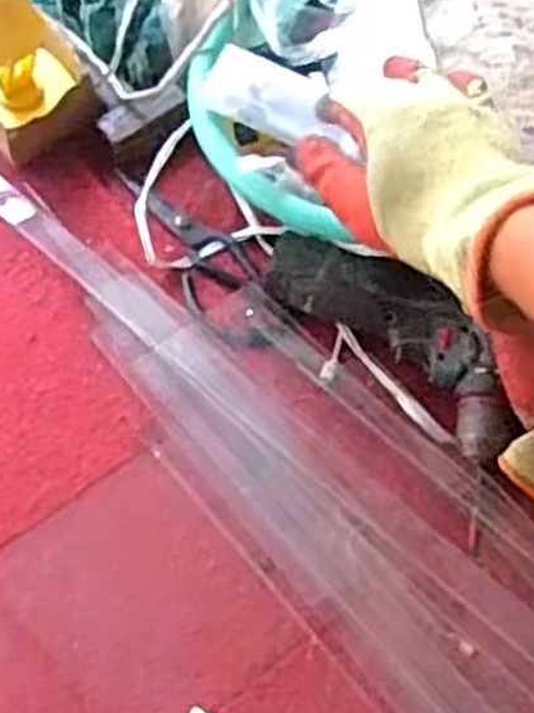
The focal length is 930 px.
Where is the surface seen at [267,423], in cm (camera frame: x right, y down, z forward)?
(0.0, 4.9, 67.2)

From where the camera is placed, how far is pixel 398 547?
2.044 feet

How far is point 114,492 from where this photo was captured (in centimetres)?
65.4

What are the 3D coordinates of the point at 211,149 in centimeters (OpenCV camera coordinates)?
(-4.3, -15.7, 71.0)

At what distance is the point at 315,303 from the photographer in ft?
2.297

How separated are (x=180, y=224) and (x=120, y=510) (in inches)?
9.89

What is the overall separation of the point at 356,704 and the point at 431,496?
15.0 cm

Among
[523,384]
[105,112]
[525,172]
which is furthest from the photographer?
[105,112]

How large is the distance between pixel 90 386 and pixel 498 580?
325 millimetres

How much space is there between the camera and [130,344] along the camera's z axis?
714mm

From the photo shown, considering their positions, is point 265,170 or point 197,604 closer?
point 197,604

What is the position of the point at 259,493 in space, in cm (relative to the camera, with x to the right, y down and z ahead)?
(-0.5, 9.6, 64.3)

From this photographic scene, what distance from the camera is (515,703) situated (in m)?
0.573

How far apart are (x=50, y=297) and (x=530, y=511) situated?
39.9 cm

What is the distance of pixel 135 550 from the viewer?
63.3cm

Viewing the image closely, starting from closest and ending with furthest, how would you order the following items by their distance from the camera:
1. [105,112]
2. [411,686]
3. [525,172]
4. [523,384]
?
1. [525,172]
2. [411,686]
3. [523,384]
4. [105,112]

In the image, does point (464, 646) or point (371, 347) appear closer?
point (464, 646)

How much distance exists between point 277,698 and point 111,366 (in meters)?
0.275

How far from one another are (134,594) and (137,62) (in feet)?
1.527

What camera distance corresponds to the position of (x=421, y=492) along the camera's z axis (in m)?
0.643

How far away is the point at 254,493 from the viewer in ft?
2.113

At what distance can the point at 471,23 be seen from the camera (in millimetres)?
689
